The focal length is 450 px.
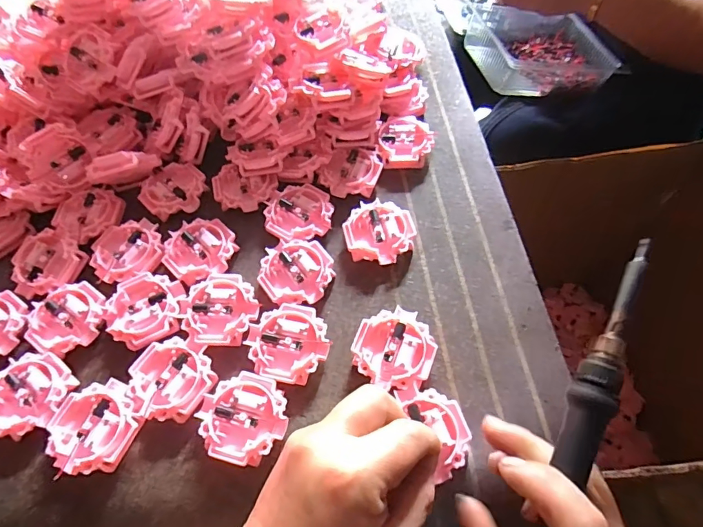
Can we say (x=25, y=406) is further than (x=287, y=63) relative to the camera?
No

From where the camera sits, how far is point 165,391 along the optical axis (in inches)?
11.28

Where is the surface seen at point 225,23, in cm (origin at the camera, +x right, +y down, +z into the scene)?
(-10.3, -19.6, 36.6)

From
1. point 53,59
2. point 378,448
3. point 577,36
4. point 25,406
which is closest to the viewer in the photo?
point 378,448

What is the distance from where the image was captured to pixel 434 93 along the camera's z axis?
1.425 ft

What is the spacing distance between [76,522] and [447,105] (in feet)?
1.40

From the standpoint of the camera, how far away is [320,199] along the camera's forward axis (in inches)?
14.05

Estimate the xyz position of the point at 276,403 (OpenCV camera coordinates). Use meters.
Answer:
(-0.047, 0.087, 0.281)

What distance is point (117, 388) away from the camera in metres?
0.29

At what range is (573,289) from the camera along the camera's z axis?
94.4 centimetres

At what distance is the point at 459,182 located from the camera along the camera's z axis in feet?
1.24

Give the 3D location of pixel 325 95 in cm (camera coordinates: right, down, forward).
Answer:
(-2.1, -13.4, 35.8)

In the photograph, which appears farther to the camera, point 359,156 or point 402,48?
point 402,48

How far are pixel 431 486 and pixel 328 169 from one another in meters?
0.25

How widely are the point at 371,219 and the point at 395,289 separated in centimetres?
5.8

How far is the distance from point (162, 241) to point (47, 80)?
6.80 inches

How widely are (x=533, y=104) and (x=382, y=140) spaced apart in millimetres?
413

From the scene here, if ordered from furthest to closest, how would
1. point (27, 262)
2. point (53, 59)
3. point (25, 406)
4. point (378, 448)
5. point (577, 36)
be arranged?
1. point (577, 36)
2. point (53, 59)
3. point (27, 262)
4. point (25, 406)
5. point (378, 448)

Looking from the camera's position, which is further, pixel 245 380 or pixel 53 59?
pixel 53 59

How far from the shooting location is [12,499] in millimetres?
273

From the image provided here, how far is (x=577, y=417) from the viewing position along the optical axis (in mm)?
212

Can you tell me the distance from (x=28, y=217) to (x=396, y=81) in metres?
0.34

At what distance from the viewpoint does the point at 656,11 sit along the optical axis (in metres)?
0.57
